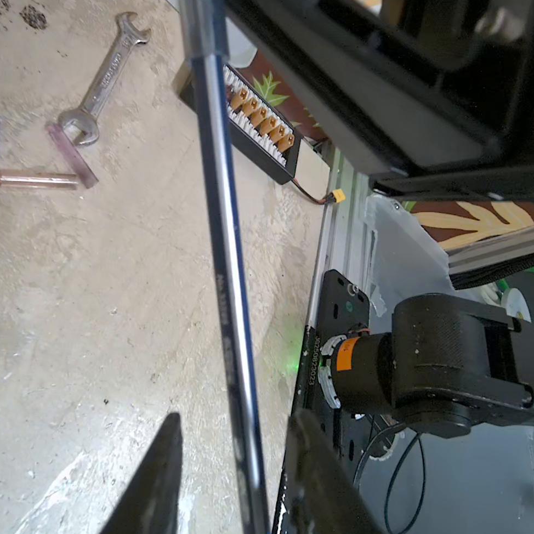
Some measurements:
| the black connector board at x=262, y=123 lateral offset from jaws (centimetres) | 2.6 right |
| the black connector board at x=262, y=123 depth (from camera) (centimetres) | 39.1 |
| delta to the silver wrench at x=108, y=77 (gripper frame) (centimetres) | 10.6 left, 5.3 up, 25.9 forward |
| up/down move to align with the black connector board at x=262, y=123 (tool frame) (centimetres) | 0.2 up |
